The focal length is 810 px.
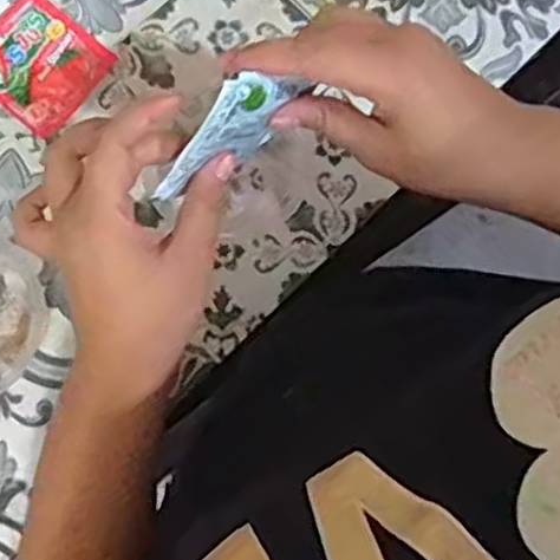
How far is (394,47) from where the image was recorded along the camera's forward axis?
1.095ft

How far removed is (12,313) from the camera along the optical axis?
49.9 cm

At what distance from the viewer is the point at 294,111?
0.373m

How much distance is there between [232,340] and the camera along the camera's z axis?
51.6 cm

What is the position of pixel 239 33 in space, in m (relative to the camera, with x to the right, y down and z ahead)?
(-0.027, -0.165, 0.528)

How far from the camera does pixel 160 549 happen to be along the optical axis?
0.359 meters

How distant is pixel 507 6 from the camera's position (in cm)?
55.0

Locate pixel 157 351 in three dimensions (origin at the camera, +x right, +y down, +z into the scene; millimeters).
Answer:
(-53, 29, 351)

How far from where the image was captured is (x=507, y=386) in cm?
26.8

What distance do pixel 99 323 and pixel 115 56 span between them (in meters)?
0.241

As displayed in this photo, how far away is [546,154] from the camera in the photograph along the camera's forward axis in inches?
14.02

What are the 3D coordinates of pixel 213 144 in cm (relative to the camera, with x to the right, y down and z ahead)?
(-3.0, -6.0, 35.6)

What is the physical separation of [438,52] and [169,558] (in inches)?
9.54

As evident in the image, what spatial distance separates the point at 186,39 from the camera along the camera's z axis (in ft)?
1.725
